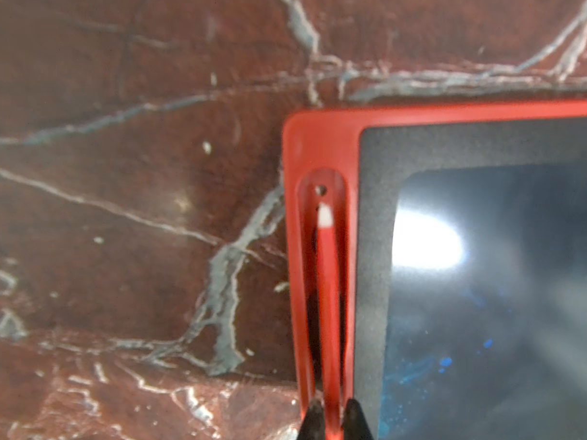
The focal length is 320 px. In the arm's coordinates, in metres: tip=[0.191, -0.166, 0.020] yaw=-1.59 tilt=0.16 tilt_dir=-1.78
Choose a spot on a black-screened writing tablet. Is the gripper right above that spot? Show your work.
Black-screened writing tablet: at (573, 316)
Where the gripper would land: (333, 412)
Gap right in the image ≈ 0.075 m
Gap up in the image ≈ 0.021 m
Image right, in the arm's axes = (cos(yaw), sin(yaw)) = (cos(-1.59), sin(-1.59)) = (-0.019, -1.000)
Image up, in the arm's axes = (-sin(yaw), cos(yaw)) = (1.000, -0.019)
Move = gap right × image right + gap up × image up = 0.075 × (-0.019, -1.000) + 0.021 × (1.000, -0.019) = (0.020, -0.075) m
Goal = tip + move = (0.191, -0.166) + (0.020, -0.075) = (0.211, -0.241) m
Length of the move = √(0.020² + (-0.075)²) = 0.078 m
Lined up (within 0.02 m)? 0.078 ≥ 0.02, so no
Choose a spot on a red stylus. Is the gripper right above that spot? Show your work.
Red stylus: at (327, 301)
Where the gripper would land: (333, 412)
Gap right in the image ≈ -0.001 m
Gap up in the image ≈ 0.039 m
Image right, in the arm's axes = (cos(yaw), sin(yaw)) = (cos(-1.59), sin(-1.59)) = (-0.019, -1.000)
Image up, in the arm's axes = (-sin(yaw), cos(yaw)) = (1.000, -0.019)
Move = gap right × image right + gap up × image up = -0.001 × (-0.019, -1.000) + 0.039 × (1.000, -0.019) = (0.039, 0.000) m
Goal = tip + move = (0.191, -0.166) + (0.039, 0.000) = (0.230, -0.166) m
Length of the move = √(0.039² + 0.000²) = 0.039 m
Lined up (within 0.02 m)? 0.039 ≥ 0.02, so no
